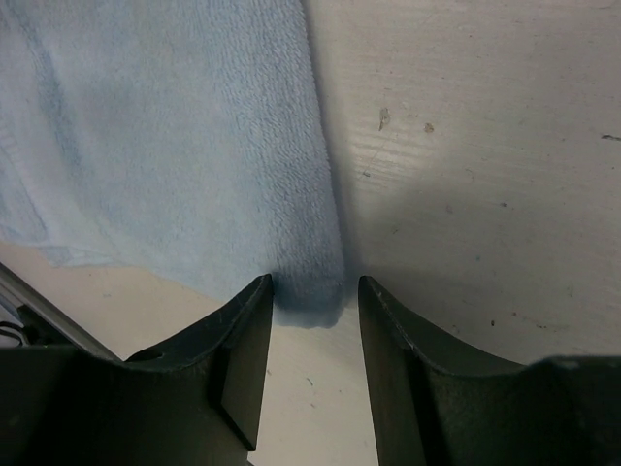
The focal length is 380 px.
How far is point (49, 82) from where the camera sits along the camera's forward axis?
21.6 centimetres

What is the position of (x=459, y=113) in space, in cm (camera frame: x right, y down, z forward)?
(4.0, -3.5, 10.7)

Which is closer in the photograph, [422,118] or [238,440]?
[238,440]

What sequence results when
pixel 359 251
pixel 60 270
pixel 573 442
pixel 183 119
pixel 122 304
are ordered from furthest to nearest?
1. pixel 60 270
2. pixel 122 304
3. pixel 183 119
4. pixel 359 251
5. pixel 573 442

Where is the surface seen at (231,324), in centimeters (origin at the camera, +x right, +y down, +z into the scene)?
(-2.1, 2.1, 9.4)

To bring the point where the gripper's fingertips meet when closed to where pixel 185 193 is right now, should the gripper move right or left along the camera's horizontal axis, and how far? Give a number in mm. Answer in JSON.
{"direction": "left", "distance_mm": 64}

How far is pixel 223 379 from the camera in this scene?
73 mm

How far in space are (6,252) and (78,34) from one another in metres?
0.39

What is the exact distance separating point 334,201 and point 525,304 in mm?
72

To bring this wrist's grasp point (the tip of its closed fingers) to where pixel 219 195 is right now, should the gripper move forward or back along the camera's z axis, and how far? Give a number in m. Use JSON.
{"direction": "forward", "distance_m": 0.026}

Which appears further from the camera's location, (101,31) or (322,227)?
(101,31)

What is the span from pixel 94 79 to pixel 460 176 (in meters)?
0.19

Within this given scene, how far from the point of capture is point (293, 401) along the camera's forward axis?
214mm

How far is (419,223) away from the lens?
127 mm

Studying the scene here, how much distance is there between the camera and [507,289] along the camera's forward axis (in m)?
0.12

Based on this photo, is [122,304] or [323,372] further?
[122,304]

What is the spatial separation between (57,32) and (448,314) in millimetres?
228

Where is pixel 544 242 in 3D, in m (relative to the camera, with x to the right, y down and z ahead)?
(0.064, 0.001, 0.107)

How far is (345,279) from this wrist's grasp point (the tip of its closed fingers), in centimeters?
1.4

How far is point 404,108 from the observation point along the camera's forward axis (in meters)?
0.12

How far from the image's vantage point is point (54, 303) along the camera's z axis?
0.41 meters

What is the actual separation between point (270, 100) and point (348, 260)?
6.7 cm

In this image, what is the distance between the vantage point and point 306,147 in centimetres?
14.0

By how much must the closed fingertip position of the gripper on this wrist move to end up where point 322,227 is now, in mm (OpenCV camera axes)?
(3, -22, 0)

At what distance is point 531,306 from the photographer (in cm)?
11.7

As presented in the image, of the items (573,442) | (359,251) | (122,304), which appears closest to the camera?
(573,442)

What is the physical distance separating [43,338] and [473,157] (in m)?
0.53
